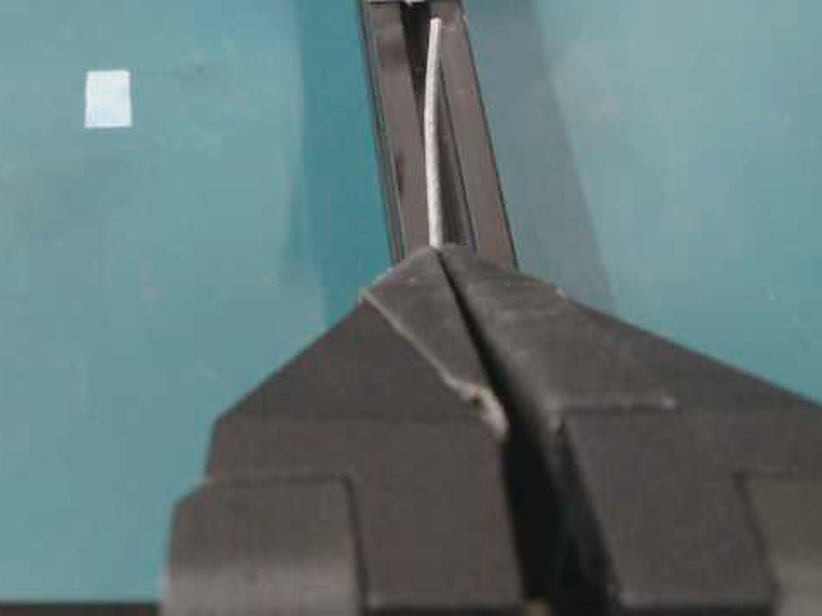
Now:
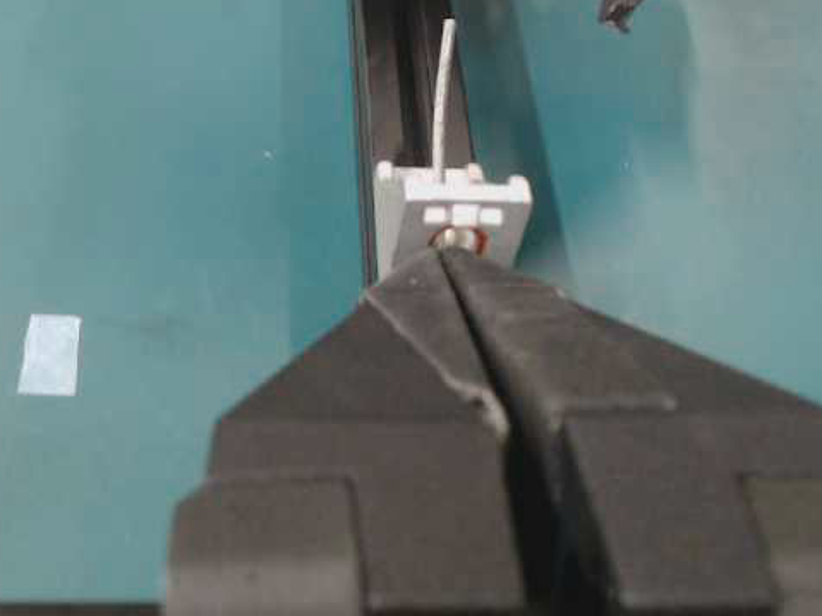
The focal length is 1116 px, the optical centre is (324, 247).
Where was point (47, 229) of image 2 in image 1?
[92, 8]
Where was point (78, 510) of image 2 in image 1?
[144, 206]
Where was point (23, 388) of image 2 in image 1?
[88, 124]
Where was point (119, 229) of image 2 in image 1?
[151, 3]
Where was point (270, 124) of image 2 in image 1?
out of view
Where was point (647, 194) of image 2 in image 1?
out of view
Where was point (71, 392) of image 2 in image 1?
[128, 125]
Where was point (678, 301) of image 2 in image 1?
[625, 18]
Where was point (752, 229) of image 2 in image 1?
out of view
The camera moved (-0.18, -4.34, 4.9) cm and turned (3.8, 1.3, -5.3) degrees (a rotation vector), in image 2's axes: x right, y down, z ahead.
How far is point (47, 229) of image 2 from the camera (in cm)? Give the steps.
Same point in image 1: (92, 8)
Lens distortion: small
Without the rotation = (92, 8) rotated by (-3.8, -1.3, 5.3) degrees = (88, 62)
Shift in y = 62 − 229 = -167 px
Pixels from centre = 62 − 247 = -185 px
Depth = (focal length × move down − pixels from centre × move ahead) / shift = (1116 × (-4.34) − (-185) × 4.9) / (-167) = (-4843.44 − (-906.5)) / (-167) = -3936.94 / (-167) = 23.6 cm
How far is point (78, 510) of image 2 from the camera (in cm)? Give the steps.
Same point in image 1: (144, 206)
Lens distortion: small
Without the rotation = (144, 206) rotated by (-3.8, -1.3, 5.3) degrees = (119, 262)
Shift in y = 262 − 510 = -248 px
Pixels from centre = 262 − 247 = 15 px
Depth = (focal length × move down − pixels from centre × move ahead) / shift = (1116 × (-4.34) − 15 × 4.9) / (-248) = (-4843.44 − 73.5) / (-248) = -4916.94 / (-248) = 19.8 cm
